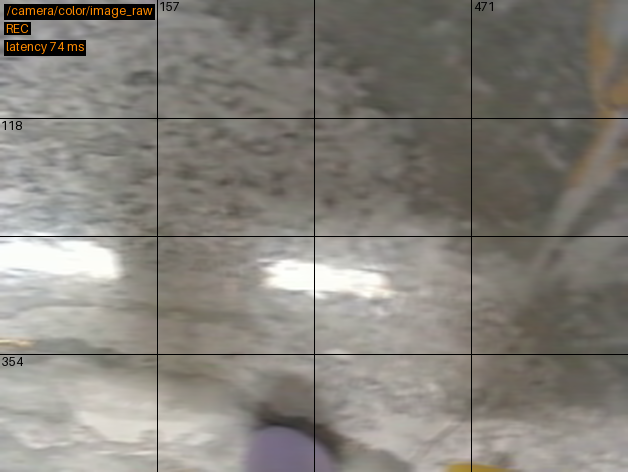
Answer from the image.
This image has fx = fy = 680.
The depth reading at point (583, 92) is 7.6 centimeters.
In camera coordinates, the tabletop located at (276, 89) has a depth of 7.7 centimeters.
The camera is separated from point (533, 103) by 7.7 centimeters.
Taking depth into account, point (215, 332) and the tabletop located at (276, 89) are 3.6 centimeters apart.
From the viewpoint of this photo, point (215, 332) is 9.5 centimeters away.
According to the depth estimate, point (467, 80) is 7.6 centimeters from the camera.
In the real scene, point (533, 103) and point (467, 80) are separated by 0.8 centimeters, point to point.
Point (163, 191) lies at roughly 8.4 centimeters from the camera.
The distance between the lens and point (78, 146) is 8.1 centimeters.
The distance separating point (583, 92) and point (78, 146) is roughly 5.9 centimeters.
